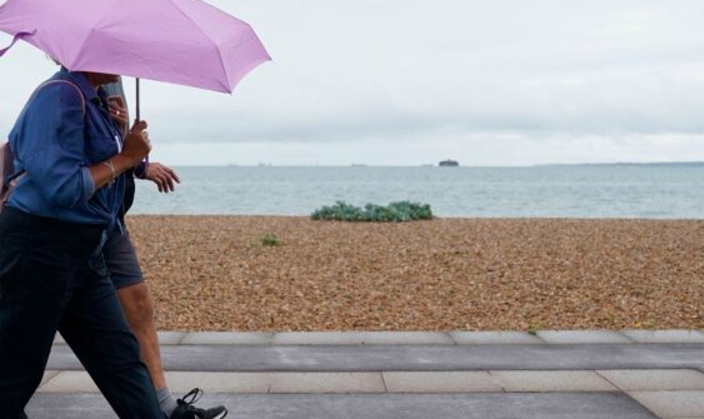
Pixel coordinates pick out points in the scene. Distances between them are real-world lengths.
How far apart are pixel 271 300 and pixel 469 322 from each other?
209 cm

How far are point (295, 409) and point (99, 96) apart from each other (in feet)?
7.32

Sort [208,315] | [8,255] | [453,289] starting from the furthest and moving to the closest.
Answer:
[453,289] > [208,315] > [8,255]

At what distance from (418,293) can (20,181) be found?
685 centimetres

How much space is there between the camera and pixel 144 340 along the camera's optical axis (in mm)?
4723

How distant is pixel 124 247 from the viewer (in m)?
4.65

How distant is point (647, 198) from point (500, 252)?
56628mm

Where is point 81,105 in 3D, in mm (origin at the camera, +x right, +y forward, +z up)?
(-982, 3428, 377)

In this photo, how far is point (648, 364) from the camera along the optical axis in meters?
6.40

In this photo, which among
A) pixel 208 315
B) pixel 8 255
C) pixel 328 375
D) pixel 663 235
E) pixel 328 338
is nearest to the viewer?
pixel 8 255

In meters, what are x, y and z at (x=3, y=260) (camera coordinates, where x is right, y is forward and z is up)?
(-1.28, 3.44, -0.19)

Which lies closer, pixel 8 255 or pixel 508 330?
pixel 8 255

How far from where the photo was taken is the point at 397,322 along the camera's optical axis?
8339mm

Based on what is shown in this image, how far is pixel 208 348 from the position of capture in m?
6.89

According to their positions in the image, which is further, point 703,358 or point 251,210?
point 251,210

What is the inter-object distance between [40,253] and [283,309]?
551 centimetres

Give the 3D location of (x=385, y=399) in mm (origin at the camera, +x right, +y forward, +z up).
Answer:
(193, 5379, -1085)

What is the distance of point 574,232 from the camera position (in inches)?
718

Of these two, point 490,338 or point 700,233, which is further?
point 700,233

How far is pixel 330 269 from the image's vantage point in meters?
11.8

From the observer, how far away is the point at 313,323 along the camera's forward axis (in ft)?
27.0

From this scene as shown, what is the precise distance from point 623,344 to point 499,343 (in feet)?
3.01

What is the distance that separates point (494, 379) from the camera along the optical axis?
5876 mm
